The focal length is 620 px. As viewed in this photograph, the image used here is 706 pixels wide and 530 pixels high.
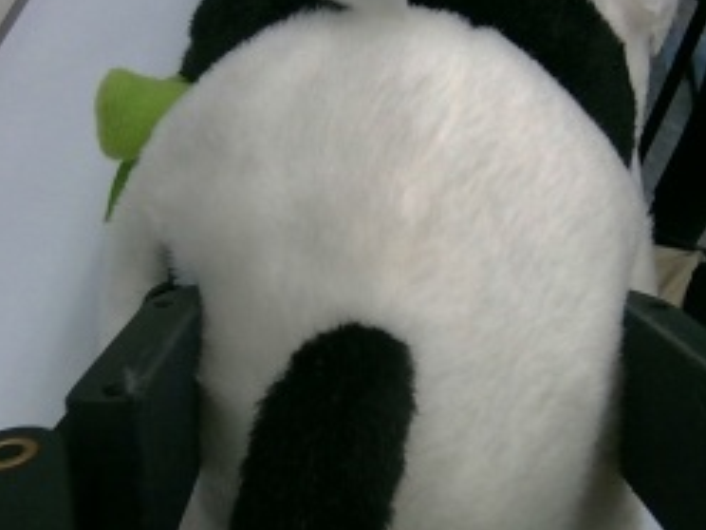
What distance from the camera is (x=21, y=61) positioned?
277 millimetres

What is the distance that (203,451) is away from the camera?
0.089m

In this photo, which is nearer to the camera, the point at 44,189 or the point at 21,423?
the point at 21,423

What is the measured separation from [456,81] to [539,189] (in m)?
0.023

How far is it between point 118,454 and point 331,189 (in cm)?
5.3

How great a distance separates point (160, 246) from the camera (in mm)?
102

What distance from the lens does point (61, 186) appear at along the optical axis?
246 millimetres

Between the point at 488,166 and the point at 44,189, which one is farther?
the point at 44,189

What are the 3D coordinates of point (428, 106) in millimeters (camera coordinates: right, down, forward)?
(13, -27, 105)

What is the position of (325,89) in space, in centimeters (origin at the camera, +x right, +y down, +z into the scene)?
(-0.5, -3.1, 10.9)

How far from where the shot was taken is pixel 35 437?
66 mm

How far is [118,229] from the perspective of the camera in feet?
0.363

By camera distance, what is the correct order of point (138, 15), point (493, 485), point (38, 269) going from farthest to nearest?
1. point (138, 15)
2. point (38, 269)
3. point (493, 485)

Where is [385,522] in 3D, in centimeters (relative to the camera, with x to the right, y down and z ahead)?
(0.4, 3.2, 7.5)

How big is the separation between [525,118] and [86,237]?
0.185 m

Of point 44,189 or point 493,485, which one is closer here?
point 493,485

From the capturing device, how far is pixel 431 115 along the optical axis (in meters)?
0.105

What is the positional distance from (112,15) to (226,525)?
281mm

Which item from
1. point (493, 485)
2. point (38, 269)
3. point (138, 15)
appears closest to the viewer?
point (493, 485)

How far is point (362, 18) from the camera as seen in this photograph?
0.116 meters

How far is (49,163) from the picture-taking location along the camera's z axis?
25.1cm

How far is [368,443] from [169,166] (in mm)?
68

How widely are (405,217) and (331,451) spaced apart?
0.038 metres
